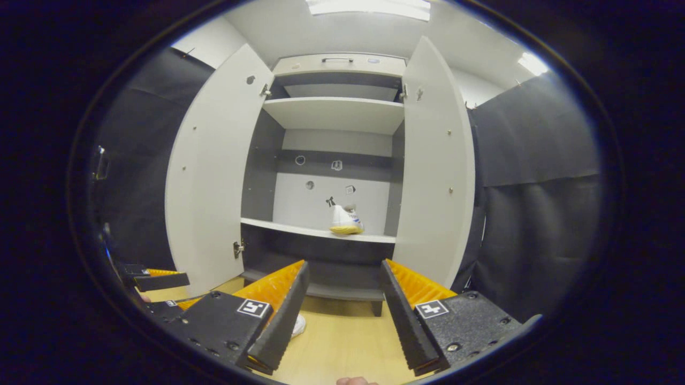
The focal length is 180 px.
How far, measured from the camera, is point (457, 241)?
176 millimetres

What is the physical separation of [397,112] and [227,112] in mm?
520

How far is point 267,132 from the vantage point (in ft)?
1.842

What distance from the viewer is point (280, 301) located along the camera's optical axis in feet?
0.259

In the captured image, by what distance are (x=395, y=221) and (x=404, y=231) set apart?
6.21 inches

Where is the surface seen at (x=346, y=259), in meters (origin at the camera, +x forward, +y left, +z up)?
(0.682, -0.010, -0.300)

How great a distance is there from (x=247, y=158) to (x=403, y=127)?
1.748 ft

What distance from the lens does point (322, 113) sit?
55.9cm

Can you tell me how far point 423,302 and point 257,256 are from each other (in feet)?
2.121

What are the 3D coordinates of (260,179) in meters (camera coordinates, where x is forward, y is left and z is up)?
(0.579, 0.308, 0.074)

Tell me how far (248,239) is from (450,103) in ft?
2.188

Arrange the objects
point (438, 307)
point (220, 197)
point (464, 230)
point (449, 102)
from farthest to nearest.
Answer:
point (220, 197), point (449, 102), point (464, 230), point (438, 307)

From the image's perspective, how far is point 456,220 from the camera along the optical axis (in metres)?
0.187

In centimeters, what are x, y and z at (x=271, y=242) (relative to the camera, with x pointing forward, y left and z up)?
(69.1, 32.3, -23.0)

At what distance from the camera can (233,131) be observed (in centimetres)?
36.0

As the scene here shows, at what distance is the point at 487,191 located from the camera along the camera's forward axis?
85.3 cm

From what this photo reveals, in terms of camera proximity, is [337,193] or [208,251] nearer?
[208,251]

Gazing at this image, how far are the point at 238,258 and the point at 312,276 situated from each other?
25.4 centimetres

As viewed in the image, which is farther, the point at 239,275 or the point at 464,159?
the point at 239,275

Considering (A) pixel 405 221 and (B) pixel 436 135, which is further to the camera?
(A) pixel 405 221

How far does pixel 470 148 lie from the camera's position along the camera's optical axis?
170 mm

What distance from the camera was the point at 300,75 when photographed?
478 millimetres

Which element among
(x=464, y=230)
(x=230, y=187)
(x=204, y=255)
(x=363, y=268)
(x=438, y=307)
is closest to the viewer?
(x=438, y=307)
